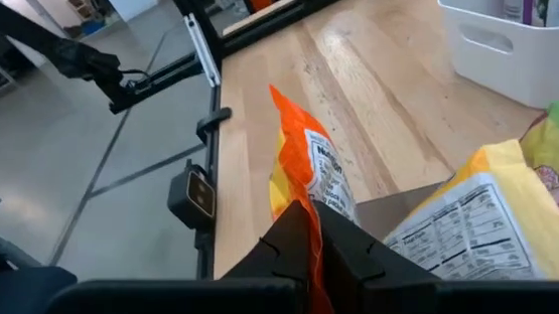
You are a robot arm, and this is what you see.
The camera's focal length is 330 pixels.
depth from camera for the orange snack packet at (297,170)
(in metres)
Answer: I'd say 0.107 metres.
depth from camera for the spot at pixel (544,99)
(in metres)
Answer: I'd say 0.269 metres.
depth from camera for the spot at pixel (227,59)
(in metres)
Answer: I'd say 0.686 metres.
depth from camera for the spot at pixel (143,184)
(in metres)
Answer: I'd say 2.167 metres.
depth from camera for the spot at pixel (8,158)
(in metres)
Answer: I'd say 3.748 metres.
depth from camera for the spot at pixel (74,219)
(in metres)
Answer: I'd say 2.221 metres.
